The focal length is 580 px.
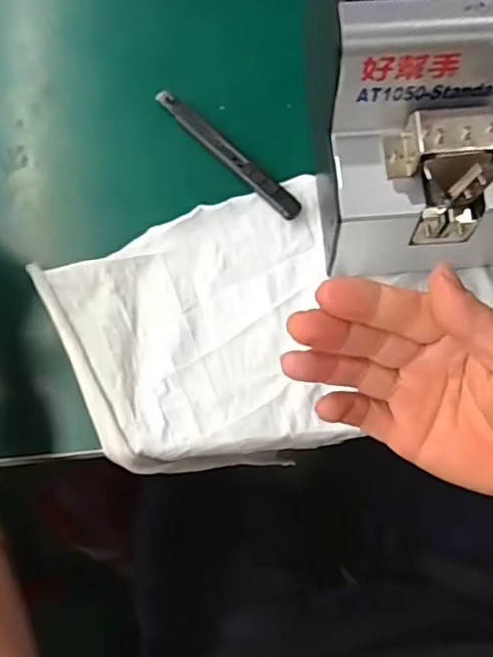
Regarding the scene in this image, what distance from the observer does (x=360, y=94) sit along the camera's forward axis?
325 mm

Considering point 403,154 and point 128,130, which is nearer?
point 403,154

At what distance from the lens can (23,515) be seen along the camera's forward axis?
905 millimetres

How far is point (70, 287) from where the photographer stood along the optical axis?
16.19 inches

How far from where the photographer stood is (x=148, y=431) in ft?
1.238

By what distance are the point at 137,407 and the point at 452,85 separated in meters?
0.262

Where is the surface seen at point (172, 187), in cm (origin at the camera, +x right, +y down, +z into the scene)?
(-8.4, -16.0, 71.3)

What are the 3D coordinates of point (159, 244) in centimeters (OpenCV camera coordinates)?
(-5.9, -5.6, 42.1)

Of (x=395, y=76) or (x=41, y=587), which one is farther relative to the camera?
(x=41, y=587)

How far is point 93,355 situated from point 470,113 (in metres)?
0.269

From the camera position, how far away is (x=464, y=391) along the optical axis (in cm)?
27.1

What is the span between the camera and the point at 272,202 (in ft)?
1.391

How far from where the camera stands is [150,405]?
38.2 cm

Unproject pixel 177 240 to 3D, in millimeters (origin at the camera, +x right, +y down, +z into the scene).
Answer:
(-47, -59, 421)

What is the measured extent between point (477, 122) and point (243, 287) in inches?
6.96

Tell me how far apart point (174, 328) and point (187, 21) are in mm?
415

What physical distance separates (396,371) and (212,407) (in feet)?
0.476

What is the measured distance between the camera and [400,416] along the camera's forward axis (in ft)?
0.923

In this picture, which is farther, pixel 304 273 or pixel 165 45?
pixel 165 45

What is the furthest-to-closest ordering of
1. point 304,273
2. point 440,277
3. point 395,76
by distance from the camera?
1. point 304,273
2. point 395,76
3. point 440,277

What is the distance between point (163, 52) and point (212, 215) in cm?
33.8

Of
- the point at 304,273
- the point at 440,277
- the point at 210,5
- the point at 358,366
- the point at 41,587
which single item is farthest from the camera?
the point at 41,587

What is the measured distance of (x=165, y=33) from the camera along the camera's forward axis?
0.672 metres
